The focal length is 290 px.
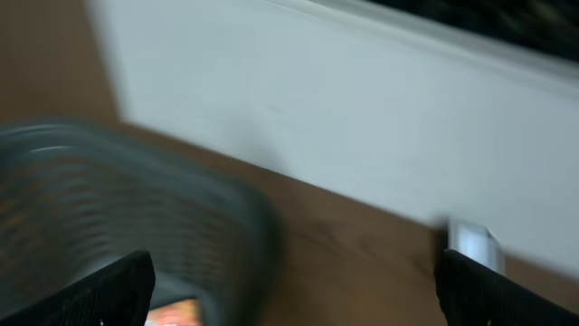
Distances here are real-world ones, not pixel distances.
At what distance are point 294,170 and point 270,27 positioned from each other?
0.305 meters

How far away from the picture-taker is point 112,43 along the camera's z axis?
0.581 m

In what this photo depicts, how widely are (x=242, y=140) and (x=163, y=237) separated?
1.024ft

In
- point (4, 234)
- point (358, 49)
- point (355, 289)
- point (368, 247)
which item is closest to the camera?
point (4, 234)

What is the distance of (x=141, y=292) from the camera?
0.090 meters

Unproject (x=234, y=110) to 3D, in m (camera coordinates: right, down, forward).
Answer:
(-0.117, -0.107, 0.602)

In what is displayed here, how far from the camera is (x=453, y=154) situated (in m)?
0.522

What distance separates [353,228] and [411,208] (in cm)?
13.6

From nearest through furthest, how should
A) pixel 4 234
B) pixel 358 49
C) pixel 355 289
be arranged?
pixel 4 234
pixel 358 49
pixel 355 289

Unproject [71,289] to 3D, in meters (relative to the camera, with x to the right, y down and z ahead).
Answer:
(-0.051, 0.029, 0.067)

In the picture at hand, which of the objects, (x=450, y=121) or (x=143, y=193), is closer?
(x=143, y=193)

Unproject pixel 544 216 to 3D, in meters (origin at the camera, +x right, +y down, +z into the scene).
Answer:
(0.475, 0.101, 0.547)

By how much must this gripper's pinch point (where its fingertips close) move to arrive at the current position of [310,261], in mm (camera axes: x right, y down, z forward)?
(36, 151, 460)

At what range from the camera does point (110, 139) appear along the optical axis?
30.8cm

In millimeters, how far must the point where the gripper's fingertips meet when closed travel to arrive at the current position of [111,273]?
50

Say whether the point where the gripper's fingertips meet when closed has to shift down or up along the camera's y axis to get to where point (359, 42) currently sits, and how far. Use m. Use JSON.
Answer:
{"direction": "up", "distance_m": 0.219}

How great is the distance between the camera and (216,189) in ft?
1.014

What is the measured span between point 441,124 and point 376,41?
17.9 cm

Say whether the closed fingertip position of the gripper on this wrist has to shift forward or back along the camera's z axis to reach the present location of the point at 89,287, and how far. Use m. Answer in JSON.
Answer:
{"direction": "back", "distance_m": 0.027}

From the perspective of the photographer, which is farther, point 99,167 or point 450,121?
point 450,121

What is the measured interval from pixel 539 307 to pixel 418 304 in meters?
0.554

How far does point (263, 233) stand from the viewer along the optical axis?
0.984 ft

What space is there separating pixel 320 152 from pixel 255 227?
331 millimetres

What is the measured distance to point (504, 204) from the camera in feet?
1.820

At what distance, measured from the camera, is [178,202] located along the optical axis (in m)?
0.323

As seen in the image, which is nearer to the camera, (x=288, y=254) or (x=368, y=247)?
(x=288, y=254)

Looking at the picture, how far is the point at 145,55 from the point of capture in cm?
57.8
